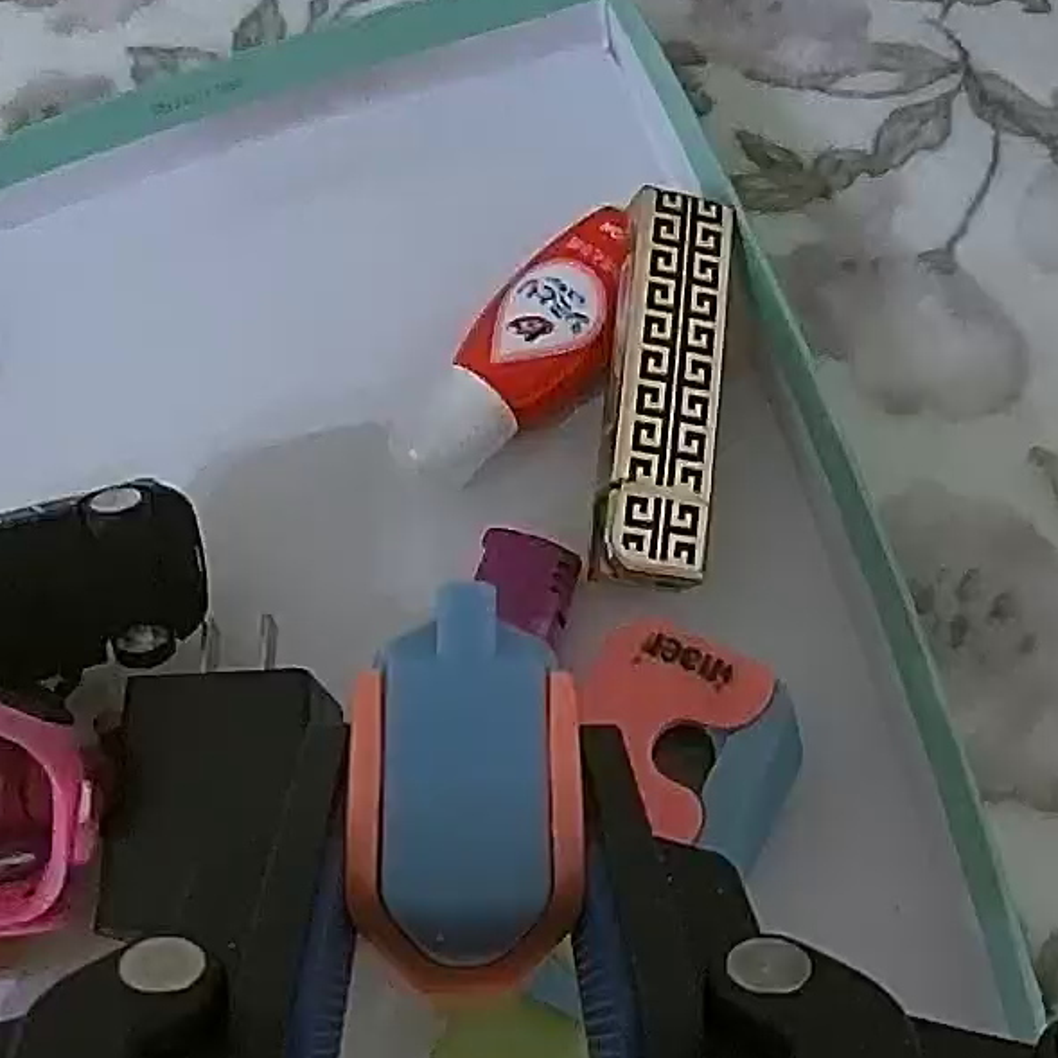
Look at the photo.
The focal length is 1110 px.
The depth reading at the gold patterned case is 21.8 cm.
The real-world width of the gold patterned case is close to 2.2 cm.
